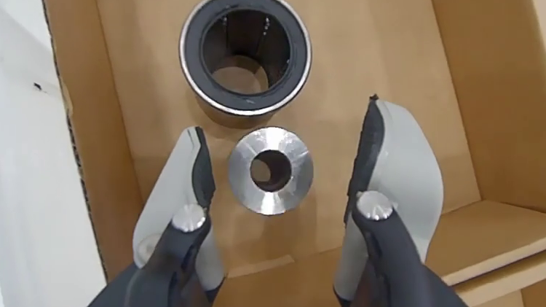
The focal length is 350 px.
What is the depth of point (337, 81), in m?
0.211
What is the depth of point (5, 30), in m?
0.185
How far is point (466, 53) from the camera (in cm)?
20.8
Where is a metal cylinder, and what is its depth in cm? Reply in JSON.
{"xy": [244, 47], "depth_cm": 18.0}
